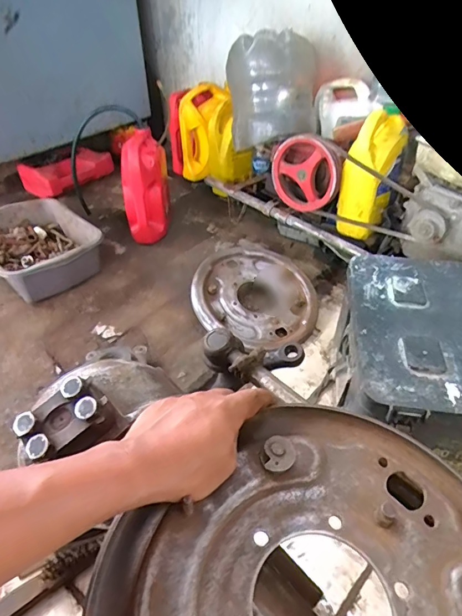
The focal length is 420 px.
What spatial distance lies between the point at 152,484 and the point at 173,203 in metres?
1.13

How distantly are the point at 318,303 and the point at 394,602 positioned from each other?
76.7cm

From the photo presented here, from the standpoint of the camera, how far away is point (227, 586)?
0.29 metres

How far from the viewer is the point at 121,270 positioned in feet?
3.56

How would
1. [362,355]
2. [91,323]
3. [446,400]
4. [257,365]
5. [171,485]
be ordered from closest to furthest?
[171,485]
[257,365]
[446,400]
[362,355]
[91,323]

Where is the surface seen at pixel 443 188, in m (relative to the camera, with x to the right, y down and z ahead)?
(0.446, -0.251, 0.889)

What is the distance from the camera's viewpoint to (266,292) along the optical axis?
100.5cm

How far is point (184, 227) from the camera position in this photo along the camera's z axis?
1206mm

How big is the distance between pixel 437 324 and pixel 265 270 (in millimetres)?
437

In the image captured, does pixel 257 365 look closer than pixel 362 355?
Yes

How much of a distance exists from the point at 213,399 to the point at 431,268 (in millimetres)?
601

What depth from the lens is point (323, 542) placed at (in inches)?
25.31

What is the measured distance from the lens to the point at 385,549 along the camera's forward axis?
0.997 ft

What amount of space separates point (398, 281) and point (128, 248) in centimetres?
70.6

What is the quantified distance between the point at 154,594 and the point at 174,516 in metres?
0.05

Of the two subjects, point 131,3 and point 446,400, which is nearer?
point 446,400

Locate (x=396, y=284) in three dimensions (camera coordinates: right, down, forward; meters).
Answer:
(0.289, -0.041, 0.743)

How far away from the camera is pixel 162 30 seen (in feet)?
3.84

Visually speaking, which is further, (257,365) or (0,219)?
(0,219)

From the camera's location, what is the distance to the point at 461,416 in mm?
564

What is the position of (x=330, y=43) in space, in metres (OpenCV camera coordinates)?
(0.237, -0.629, 1.011)

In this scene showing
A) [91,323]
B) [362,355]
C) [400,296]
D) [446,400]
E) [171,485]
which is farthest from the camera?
[91,323]

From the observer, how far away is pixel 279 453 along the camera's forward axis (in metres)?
0.33
